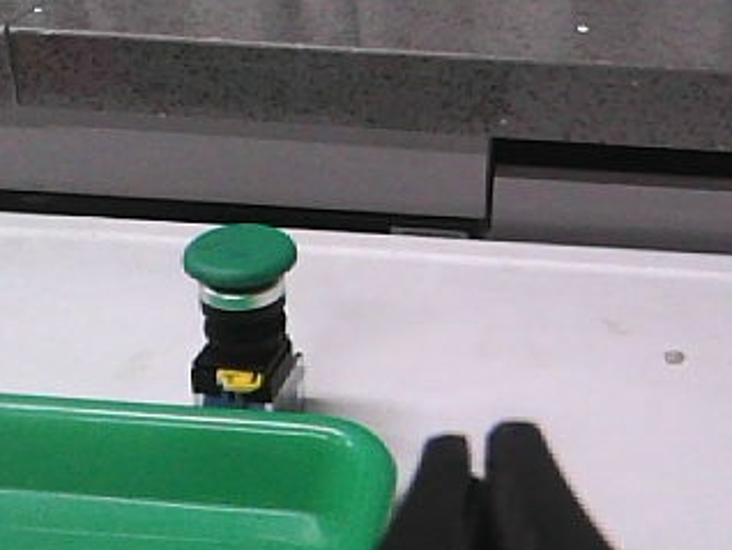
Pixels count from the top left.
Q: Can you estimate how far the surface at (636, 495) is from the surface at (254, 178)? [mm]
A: Approximately 264 millimetres.
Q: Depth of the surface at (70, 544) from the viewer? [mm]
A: That's 379 millimetres.
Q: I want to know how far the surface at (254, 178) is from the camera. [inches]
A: That's 22.4 inches.
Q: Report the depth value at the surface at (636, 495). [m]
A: The surface at (636, 495) sits about 0.391 metres away.
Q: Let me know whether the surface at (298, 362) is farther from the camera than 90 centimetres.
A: no
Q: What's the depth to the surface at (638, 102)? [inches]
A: Maybe 19.6 inches.
